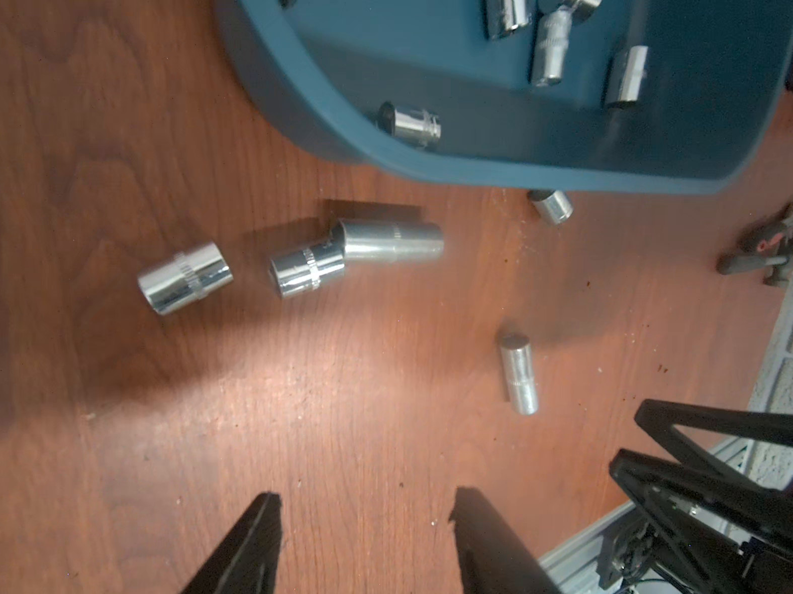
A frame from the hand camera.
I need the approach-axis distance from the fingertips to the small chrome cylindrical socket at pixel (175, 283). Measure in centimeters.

About 3.4 cm

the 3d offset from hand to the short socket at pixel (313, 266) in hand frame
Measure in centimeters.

Left by 2.2 cm, then up by 4.5 cm, then forward by 5.3 cm

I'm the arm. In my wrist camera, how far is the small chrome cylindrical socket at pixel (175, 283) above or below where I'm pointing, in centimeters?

Up by 4.7 cm

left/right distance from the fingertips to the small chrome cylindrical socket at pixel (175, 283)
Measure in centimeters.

Left by 6.1 cm

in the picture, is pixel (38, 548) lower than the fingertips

Yes

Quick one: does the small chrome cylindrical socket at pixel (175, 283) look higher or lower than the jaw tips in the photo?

Higher

